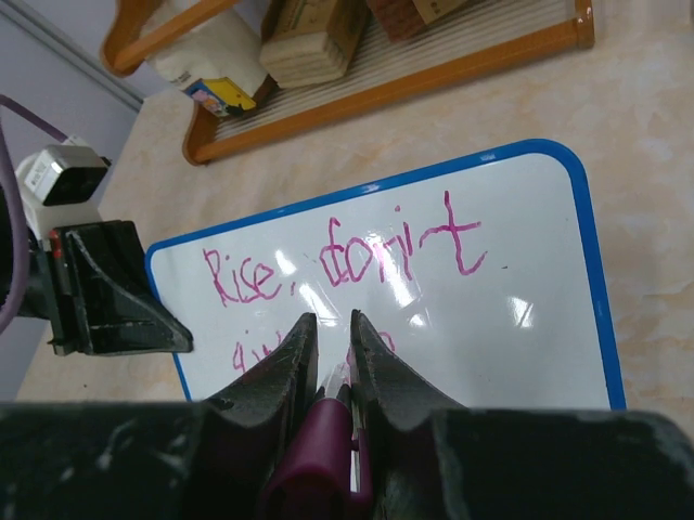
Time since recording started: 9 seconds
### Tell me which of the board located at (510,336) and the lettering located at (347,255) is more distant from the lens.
The lettering

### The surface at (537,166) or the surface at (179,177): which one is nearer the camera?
The surface at (537,166)

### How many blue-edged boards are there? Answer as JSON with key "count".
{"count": 1}

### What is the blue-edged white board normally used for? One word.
Writing

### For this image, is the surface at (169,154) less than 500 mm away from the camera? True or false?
False

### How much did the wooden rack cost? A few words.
Can't tell from the photo

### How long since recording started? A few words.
9 seconds

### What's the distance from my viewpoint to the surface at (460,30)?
432 mm

